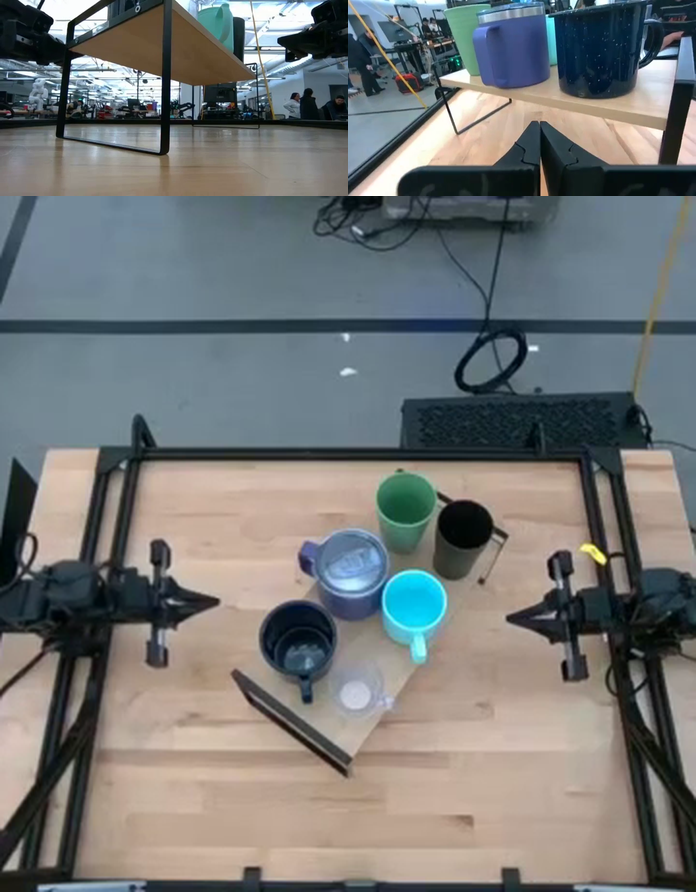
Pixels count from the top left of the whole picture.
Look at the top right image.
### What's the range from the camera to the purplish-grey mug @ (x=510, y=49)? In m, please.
That's 0.229 meters.

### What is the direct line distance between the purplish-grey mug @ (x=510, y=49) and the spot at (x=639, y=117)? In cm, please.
It's about 16.3 centimeters.

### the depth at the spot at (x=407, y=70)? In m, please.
It's 4.133 meters away.

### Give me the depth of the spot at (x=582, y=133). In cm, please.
Looks like 37.4 centimeters.

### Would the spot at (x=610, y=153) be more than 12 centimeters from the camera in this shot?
Yes

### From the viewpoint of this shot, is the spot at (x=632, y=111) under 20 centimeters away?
Yes

